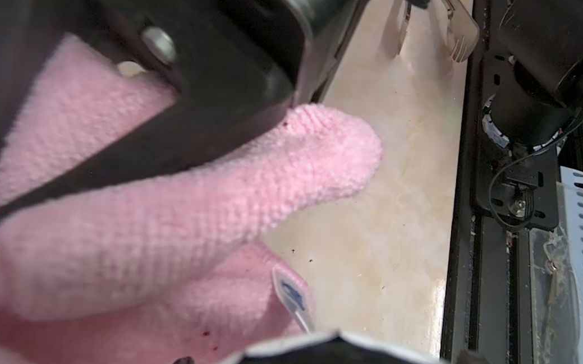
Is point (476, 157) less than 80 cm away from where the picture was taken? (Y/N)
Y
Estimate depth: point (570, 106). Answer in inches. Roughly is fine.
That's 11 in.
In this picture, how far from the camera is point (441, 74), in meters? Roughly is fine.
Approximately 0.41 m.
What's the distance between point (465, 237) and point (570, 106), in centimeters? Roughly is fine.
Around 13 cm.
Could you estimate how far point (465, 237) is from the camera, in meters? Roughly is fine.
The camera is 0.32 m from point (465, 237).
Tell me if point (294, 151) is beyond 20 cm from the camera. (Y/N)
N
